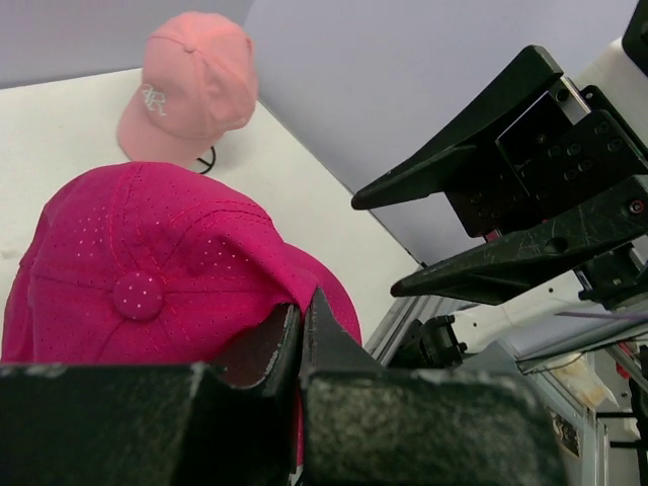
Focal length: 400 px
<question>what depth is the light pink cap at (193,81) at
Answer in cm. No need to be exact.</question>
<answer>Roughly 56 cm.</answer>
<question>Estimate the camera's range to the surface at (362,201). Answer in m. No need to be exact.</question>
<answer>It's roughly 0.23 m from the lens.</answer>
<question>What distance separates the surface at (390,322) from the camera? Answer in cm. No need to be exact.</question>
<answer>The surface at (390,322) sits about 79 cm away.</answer>
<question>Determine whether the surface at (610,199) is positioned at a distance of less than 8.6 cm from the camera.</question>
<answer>no</answer>
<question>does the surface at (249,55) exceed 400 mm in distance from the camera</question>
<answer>yes</answer>
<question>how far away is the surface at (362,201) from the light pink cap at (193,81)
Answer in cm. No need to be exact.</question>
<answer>roughly 44 cm</answer>
